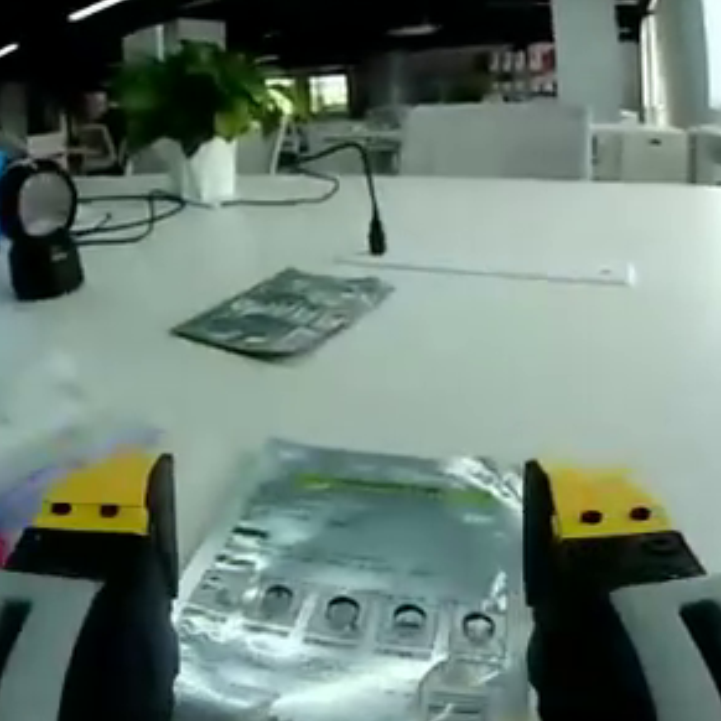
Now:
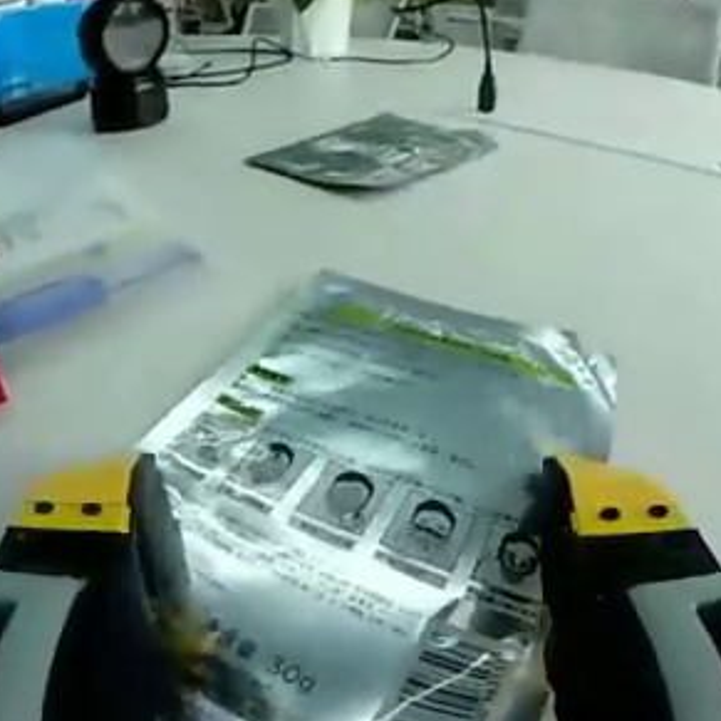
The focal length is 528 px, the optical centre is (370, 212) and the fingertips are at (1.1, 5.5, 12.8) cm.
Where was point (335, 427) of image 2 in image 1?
[316, 566]
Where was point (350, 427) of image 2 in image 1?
[328, 564]
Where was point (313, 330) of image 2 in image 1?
[277, 495]
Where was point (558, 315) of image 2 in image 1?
[473, 445]
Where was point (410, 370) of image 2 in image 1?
[363, 513]
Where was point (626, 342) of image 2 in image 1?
[535, 455]
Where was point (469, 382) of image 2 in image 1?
[412, 514]
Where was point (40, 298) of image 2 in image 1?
[34, 485]
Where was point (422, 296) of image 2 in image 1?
[358, 448]
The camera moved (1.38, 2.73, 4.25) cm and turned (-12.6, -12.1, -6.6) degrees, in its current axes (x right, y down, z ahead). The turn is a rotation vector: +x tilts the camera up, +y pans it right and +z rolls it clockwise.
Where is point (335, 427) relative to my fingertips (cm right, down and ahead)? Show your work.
Same point in image 1: (316, 566)
Lens distortion: too large to triangulate
Depth by eye ≈ 13.3 cm
Right of the camera ≈ -0.9 cm
Down from the camera ≈ 5.8 cm
Offset = (right, down, depth) − fingertips = (-0.9, 5.8, 13.3) − (1.1, 5.5, 12.8) = (-2.0, 0.3, 0.5) cm
Between the fingers? maybe
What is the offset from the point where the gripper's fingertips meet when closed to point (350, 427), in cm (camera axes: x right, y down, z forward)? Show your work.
Same point in image 1: (328, 564)
Lens distortion: too large to triangulate
Depth by eye ≈ 13.4 cm
Right of the camera ≈ -0.6 cm
Down from the camera ≈ 5.8 cm
Offset = (right, down, depth) − fingertips = (-0.6, 5.8, 13.4) − (1.1, 5.5, 12.8) = (-1.7, 0.3, 0.6) cm
Between the fingers? maybe
